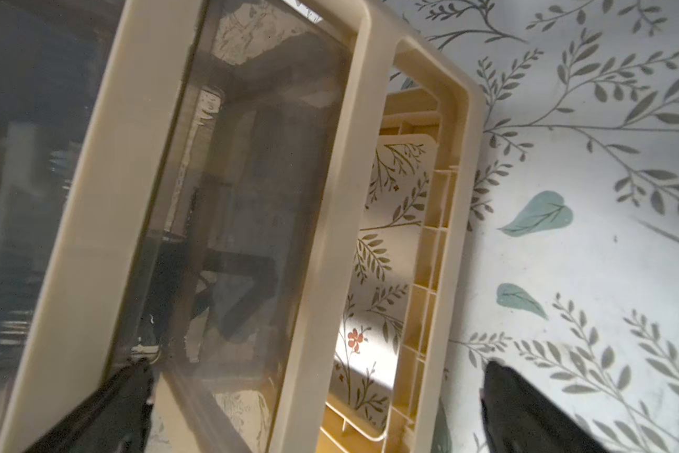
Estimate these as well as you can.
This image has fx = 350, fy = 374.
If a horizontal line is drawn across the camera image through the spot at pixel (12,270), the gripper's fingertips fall below it.
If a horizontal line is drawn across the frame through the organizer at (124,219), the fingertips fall below it.
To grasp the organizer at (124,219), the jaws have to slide left.
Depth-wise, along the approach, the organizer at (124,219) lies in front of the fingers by 0.4 inches.
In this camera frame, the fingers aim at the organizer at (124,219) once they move up.
